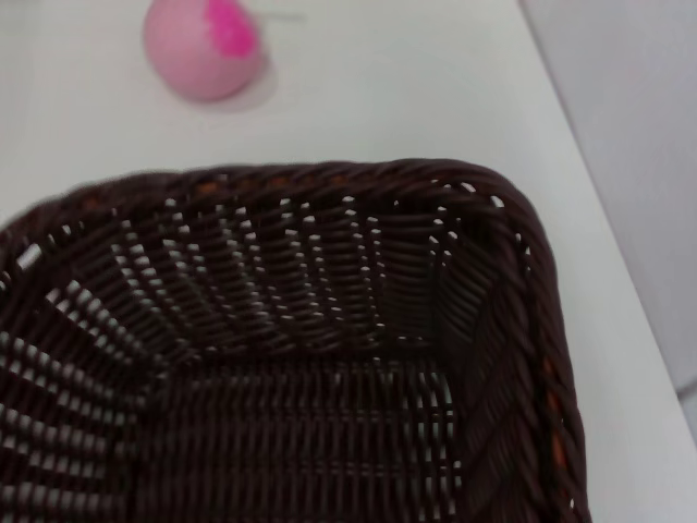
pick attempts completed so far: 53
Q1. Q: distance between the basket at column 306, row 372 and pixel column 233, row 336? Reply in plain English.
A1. Best guess: 40 millimeters.

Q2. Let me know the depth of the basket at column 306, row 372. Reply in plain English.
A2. 329 millimeters or so.

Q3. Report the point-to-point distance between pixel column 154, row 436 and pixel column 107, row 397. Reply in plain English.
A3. 28 millimeters

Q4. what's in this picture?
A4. an empty dark brown woven basket sits on a white surface, with a blurry round pink object near the top.

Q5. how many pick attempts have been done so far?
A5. 53 pick attempts have been completed so far.

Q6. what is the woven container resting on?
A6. a white surface

